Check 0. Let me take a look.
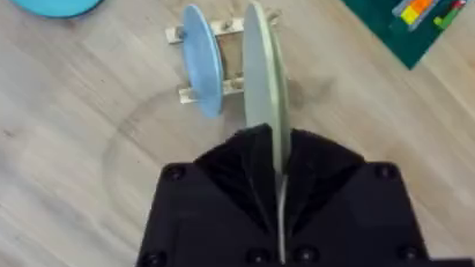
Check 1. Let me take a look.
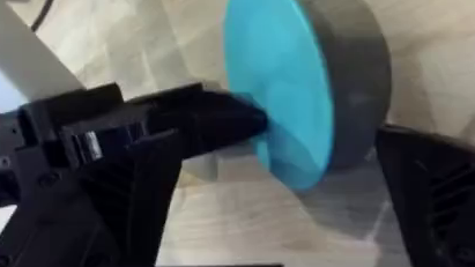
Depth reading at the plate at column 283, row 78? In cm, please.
The camera's distance to the plate at column 283, row 78 comes out to 20.7 centimeters.
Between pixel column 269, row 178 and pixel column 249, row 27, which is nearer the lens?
Out of pixel column 249, row 27 and pixel column 269, row 178, closest to the camera is pixel column 249, row 27.
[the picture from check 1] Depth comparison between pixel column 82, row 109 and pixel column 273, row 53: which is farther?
Of pixel column 82, row 109 and pixel column 273, row 53, the camera is farther from pixel column 82, row 109.
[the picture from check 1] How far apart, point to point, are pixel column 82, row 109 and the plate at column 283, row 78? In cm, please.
Measured in 3D, the distance from pixel column 82, row 109 to the plate at column 283, row 78 is 11.6 centimeters.
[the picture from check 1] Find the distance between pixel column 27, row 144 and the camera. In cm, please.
Pixel column 27, row 144 lies at roughly 22.6 centimeters from the camera.
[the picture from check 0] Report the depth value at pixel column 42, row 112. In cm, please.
The estimated depth of pixel column 42, row 112 from the camera is 46.9 centimeters.
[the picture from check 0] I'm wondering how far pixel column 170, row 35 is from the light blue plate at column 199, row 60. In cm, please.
Taking depth into account, the light blue plate at column 199, row 60 and pixel column 170, row 35 are 5.8 centimeters apart.
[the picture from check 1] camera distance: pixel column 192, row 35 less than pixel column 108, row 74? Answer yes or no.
yes
